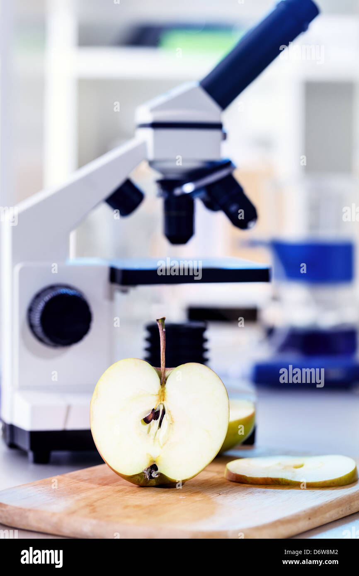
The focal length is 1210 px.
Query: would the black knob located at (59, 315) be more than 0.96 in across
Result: yep
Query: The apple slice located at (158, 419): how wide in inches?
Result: about 2.8 in
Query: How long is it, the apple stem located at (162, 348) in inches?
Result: about 1.4 in
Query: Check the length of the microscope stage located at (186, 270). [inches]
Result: about 3.7 in
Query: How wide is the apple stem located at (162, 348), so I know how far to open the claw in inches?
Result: about 0.1 in
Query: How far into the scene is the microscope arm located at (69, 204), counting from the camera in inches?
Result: about 28.2 in
